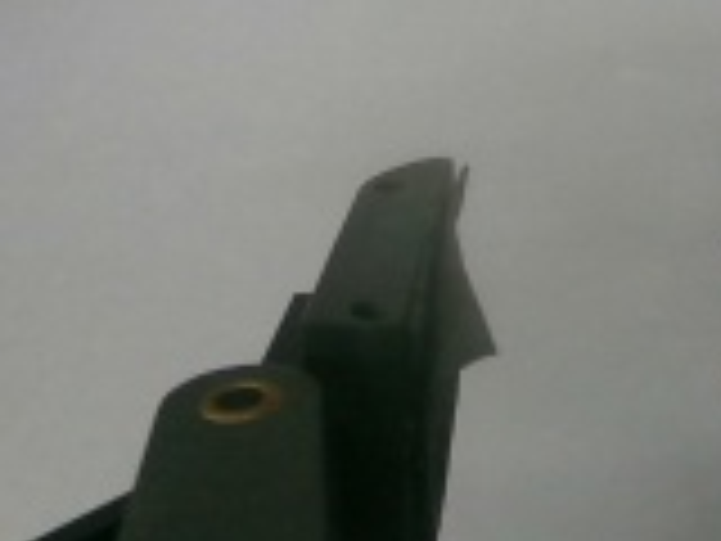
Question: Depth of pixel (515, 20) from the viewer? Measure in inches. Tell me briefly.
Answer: Seen from the camera, pixel (515, 20) lies at a depth of 7.3in.

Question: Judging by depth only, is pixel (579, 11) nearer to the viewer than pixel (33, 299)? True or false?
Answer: true

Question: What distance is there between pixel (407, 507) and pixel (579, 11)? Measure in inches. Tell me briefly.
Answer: Pixel (407, 507) and pixel (579, 11) sit about 5.0in from each other.

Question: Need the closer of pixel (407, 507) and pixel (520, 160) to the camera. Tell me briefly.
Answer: Weighing pixel (407, 507) against pixel (520, 160) for camera distance, the nearer is pixel (407, 507).

